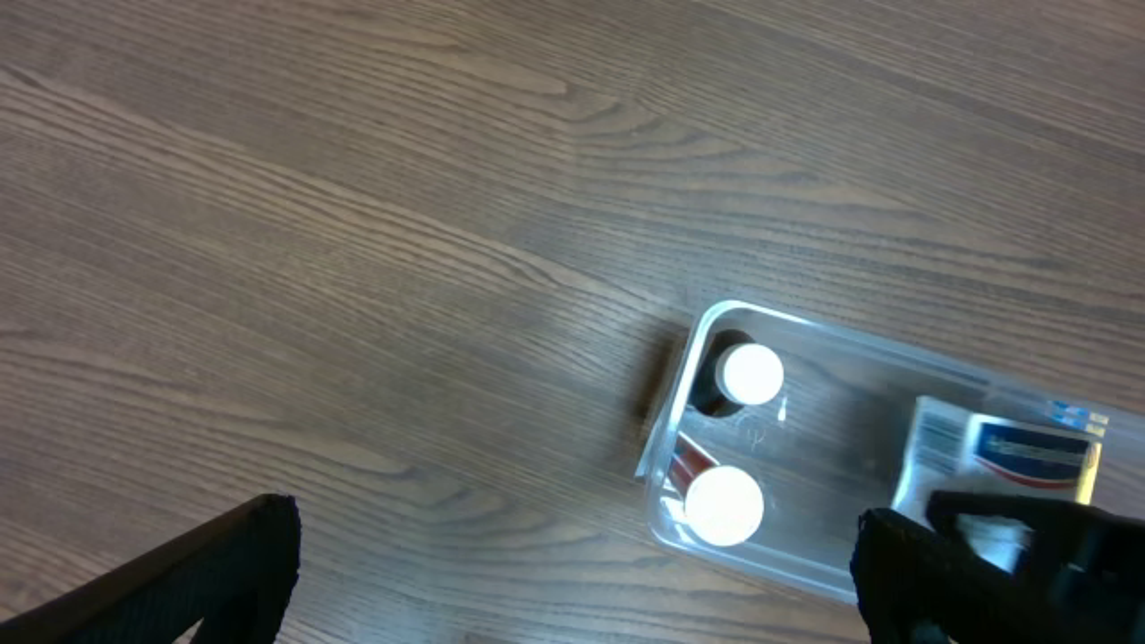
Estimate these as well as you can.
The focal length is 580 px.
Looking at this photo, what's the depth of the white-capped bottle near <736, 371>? Maybe 28.0 centimeters.
